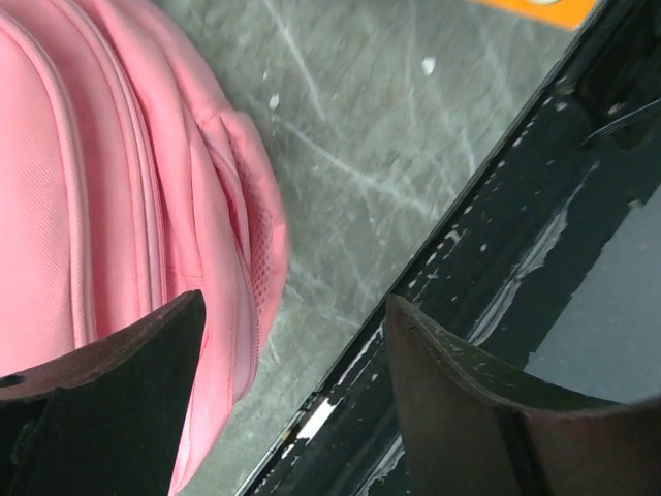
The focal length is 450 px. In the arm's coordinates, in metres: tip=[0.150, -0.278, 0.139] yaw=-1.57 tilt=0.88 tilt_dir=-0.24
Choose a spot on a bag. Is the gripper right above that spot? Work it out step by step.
Bag: at (87, 198)
Spot straight below the gripper: (259, 280)
Offset right in the picture ≈ -0.070 m
Offset up in the picture ≈ 0.035 m
Picture right, in the arm's axes = (cos(yaw), sin(yaw)) = (cos(-1.57), sin(-1.57)) = (0.001, -1.000)
Picture up, in the arm's axes = (-sin(yaw), cos(yaw)) = (1.000, 0.001)
Move = offset right × picture right + offset up × picture up = -0.070 × (0.001, -1.000) + 0.035 × (1.000, 0.001) = (0.035, 0.070) m
Target = tip + move = (0.150, -0.278) + (0.035, 0.070) = (0.185, -0.208) m
Length of the move = √(0.035² + 0.070²) = 0.078 m
Lined up (within 0.02 m)? 0.078 ≥ 0.02, so no
